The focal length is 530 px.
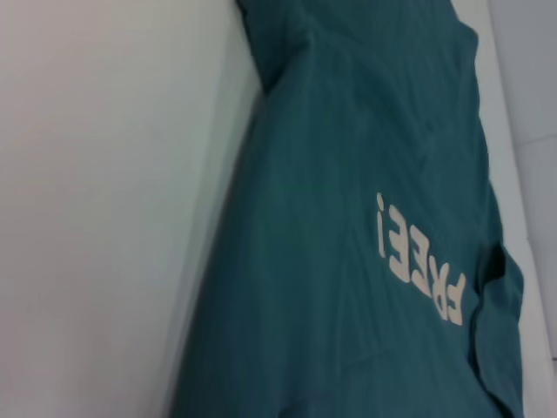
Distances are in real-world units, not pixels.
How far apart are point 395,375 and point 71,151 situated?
0.787 ft

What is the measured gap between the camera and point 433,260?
17.23 inches

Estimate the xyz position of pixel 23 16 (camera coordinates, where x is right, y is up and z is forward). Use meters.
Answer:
(-0.076, 0.060, 0.163)

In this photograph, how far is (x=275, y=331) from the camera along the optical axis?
0.22 m

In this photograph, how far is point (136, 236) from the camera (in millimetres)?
181

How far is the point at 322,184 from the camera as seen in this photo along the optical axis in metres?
0.29

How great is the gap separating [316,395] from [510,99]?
3.019ft

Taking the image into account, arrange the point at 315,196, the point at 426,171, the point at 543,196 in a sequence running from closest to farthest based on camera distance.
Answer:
the point at 315,196 → the point at 426,171 → the point at 543,196

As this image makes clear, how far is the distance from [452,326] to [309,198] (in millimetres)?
235

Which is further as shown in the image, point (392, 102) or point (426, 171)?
point (426, 171)

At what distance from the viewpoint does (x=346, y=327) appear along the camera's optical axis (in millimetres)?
283

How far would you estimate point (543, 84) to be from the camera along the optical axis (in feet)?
3.19

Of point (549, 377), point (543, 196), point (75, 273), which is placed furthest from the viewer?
point (543, 196)

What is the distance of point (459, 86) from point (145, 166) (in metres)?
0.56

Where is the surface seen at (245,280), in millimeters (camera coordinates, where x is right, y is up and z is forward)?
(-11, -26, 206)

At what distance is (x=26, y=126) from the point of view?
0.16 meters

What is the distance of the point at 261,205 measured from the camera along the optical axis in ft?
0.74

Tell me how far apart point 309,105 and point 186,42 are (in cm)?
7.7

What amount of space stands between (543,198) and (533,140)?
0.377 feet

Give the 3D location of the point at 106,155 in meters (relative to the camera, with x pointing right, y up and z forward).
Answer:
(-0.056, 0.019, 0.178)

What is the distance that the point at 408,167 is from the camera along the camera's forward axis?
0.43 metres

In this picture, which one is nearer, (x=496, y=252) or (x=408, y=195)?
(x=408, y=195)

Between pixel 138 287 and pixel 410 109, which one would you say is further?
pixel 410 109
